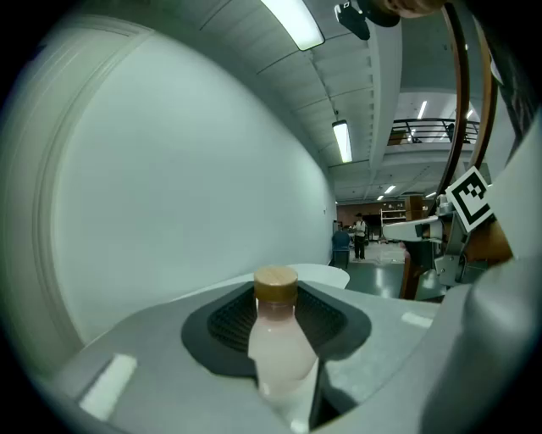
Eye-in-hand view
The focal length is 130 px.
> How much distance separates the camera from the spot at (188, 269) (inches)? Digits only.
17.9
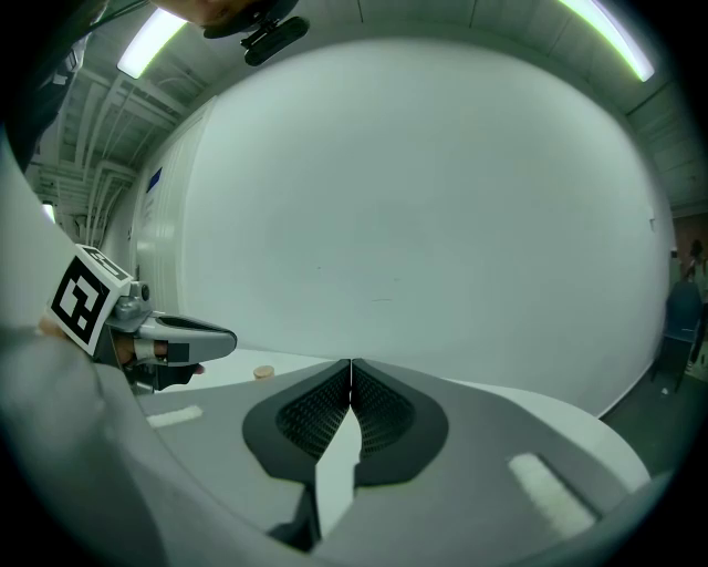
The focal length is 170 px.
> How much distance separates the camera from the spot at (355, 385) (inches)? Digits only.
3.8
